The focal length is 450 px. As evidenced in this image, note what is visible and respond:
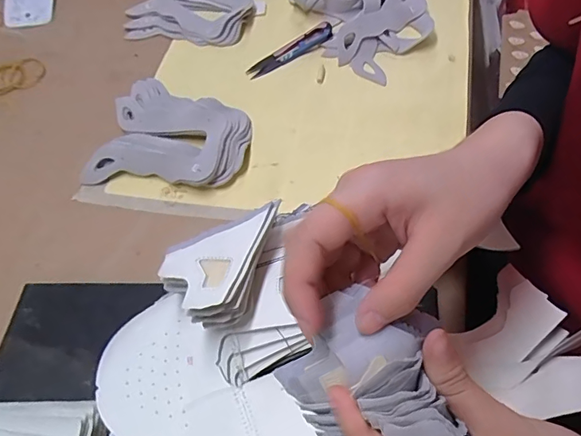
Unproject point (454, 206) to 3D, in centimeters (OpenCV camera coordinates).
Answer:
(7.6, -0.5, 20.0)

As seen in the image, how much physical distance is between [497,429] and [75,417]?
0.242 meters

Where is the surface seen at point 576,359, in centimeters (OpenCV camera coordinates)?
(17.4, 8.7, 25.4)

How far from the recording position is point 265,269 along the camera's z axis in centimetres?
31.3

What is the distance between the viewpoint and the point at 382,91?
17.42 inches

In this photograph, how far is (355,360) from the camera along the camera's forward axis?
0.650 ft

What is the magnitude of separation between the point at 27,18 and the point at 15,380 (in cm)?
41.2

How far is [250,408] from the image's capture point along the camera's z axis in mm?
270

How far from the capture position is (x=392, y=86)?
0.444m

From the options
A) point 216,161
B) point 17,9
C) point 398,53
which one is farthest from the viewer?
point 17,9

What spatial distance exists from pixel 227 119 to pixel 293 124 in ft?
0.202

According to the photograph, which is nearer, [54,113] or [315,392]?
[315,392]

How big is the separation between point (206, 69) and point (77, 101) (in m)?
0.131

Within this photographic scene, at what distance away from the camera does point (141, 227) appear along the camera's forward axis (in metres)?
0.400

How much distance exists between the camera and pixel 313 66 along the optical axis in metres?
0.468

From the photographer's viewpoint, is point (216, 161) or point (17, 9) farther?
point (17, 9)

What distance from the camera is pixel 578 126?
11.03 inches

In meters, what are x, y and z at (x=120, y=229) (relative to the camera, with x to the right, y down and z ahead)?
(-0.142, 0.010, 0.403)

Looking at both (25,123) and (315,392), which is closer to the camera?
(315,392)

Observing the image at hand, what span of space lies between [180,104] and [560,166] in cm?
33.2

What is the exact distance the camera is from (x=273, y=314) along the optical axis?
0.287m

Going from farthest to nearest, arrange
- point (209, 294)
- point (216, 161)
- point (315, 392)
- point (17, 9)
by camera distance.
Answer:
point (17, 9)
point (216, 161)
point (209, 294)
point (315, 392)

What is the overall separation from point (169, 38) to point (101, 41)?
7.3 centimetres
